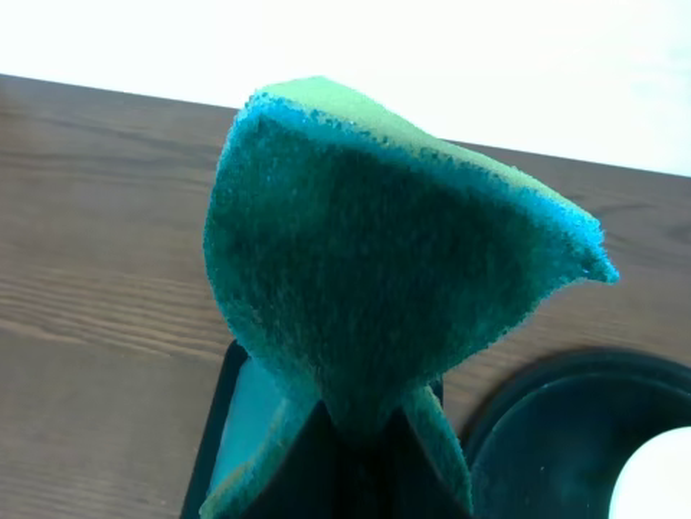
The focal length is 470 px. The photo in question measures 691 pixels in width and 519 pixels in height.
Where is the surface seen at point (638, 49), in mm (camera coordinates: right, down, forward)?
(313, -224, 486)

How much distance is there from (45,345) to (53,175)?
22.5cm

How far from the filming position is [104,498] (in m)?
0.373

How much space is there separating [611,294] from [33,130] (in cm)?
72.6

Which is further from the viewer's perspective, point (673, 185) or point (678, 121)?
point (673, 185)

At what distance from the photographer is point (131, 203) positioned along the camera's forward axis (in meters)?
0.542

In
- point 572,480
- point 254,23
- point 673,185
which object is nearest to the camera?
point 572,480

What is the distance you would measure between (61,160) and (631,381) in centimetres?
68.0

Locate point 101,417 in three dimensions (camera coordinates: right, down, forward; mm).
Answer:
(-211, 136, 408)

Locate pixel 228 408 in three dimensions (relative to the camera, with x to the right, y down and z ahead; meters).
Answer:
(-0.103, 0.131, 0.413)

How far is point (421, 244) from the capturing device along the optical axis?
0.254 ft

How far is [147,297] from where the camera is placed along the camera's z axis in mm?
476

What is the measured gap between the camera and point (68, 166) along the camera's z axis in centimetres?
56.9

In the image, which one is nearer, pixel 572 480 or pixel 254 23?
pixel 572 480

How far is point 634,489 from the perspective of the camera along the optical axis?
0.371 meters

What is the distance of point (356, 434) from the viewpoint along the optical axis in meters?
0.084

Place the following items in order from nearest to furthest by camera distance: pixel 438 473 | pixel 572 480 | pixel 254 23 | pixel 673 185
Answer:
1. pixel 438 473
2. pixel 572 480
3. pixel 254 23
4. pixel 673 185

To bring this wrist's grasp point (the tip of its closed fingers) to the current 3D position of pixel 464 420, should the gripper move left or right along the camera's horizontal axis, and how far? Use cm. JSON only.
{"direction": "right", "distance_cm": 10.7}

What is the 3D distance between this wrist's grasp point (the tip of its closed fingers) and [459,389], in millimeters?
371

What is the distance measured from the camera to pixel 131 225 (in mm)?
524

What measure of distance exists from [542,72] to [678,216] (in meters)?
0.263

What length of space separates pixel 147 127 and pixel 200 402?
0.379 m

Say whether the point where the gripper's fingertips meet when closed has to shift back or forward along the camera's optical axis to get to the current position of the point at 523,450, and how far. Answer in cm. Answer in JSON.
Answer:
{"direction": "forward", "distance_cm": 31.2}

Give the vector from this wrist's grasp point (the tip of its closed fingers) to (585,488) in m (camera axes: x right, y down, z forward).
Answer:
(0.204, 0.163, 0.297)

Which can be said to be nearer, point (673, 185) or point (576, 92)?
point (576, 92)

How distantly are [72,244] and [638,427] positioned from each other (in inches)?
23.46

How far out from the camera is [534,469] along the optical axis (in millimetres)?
398
